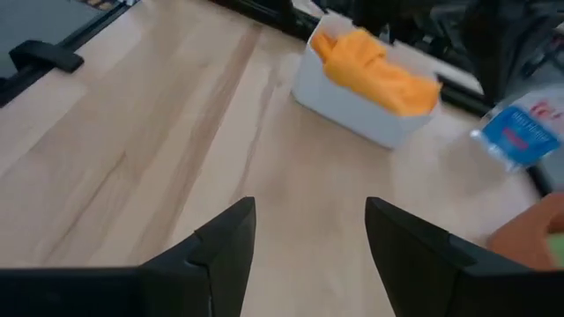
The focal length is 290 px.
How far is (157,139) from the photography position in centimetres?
29.1

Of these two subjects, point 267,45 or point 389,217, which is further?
point 267,45

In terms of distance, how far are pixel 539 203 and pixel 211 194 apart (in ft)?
1.17

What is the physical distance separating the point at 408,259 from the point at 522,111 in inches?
20.89

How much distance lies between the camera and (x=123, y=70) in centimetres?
33.1

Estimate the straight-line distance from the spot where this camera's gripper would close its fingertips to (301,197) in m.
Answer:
0.20

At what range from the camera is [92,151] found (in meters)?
0.26

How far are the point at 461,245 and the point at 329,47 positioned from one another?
33.3 cm

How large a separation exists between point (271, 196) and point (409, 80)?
0.27 m

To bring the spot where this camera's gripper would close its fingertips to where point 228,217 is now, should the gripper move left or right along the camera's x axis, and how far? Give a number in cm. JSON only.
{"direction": "left", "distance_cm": 2.7}

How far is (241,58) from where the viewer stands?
0.42 meters

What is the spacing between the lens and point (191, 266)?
2.27 inches

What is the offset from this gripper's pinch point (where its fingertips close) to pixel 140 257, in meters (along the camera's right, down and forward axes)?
(-0.122, 0.058, 0.113)

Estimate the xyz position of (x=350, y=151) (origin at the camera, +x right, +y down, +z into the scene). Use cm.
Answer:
(8.9, -1.0, 38.3)

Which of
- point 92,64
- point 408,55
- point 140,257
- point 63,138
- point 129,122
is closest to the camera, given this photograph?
point 140,257

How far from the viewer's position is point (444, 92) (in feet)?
1.85

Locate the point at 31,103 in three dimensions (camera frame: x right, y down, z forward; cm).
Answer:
(-23.8, -5.3, 26.8)

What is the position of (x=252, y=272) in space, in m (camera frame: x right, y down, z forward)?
(-0.027, 0.097, 0.245)

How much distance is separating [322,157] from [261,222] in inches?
4.95

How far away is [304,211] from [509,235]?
0.25 m

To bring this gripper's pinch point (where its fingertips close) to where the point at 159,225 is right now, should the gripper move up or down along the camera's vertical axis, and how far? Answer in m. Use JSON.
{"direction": "down", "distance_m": 0.038}

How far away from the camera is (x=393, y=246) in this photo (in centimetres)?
8.3

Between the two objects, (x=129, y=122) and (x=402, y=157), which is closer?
(x=129, y=122)

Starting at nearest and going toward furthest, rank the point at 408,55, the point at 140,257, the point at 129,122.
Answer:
the point at 140,257 < the point at 129,122 < the point at 408,55

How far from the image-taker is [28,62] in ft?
0.97

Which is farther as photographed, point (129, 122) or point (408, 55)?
point (408, 55)

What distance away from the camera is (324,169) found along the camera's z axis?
1.140 ft
